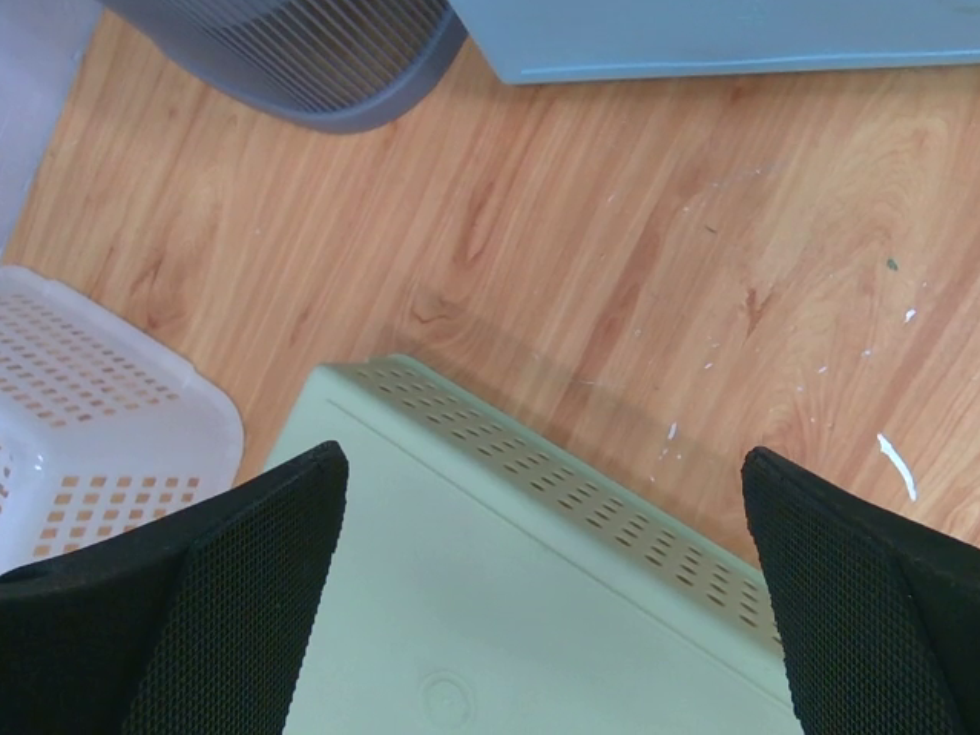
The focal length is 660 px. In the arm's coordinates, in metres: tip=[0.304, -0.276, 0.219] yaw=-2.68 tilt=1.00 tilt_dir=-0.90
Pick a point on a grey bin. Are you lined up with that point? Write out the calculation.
Grey bin: at (332, 63)
Going straight down, the gripper lands at: (666, 445)
Offset right in the image ≈ -0.165 m
Offset up in the image ≈ 0.197 m
Image right, in the arm's axes = (cos(yaw), sin(yaw)) = (cos(-2.68), sin(-2.68)) = (-0.895, -0.445)
Image up, in the arm's axes = (-sin(yaw), cos(yaw)) = (0.445, -0.895)
Move = offset right · image right + offset up · image up = -0.165 · (-0.895, -0.445) + 0.197 · (0.445, -0.895) = (0.235, -0.103) m
Target = tip + move = (0.304, -0.276) + (0.235, -0.103) = (0.539, -0.379) m
Length of the move = √(0.235² + (-0.103)²) = 0.257 m
Lined up (within 0.02 m)? 0.257 ≥ 0.02, so no
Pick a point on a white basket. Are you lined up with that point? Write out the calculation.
White basket: at (62, 435)
Going straight down, the gripper lands at: (666, 445)
Offset right in the image ≈ -0.303 m
Offset up in the image ≈ 0.000 m
Image right, in the arm's axes = (cos(yaw), sin(yaw)) = (cos(-2.68), sin(-2.68)) = (-0.895, -0.445)
Image up, in the arm's axes = (-sin(yaw), cos(yaw)) = (0.445, -0.895)
Move = offset right · image right + offset up · image up = -0.303 · (-0.895, -0.445) + 0.000 · (0.445, -0.895) = (0.271, 0.135) m
Target = tip + move = (0.304, -0.276) + (0.271, 0.135) = (0.575, -0.141) m
Length of the move = √(0.271² + 0.135²) = 0.303 m
Lined up (within 0.02 m)? 0.303 ≥ 0.02, so no
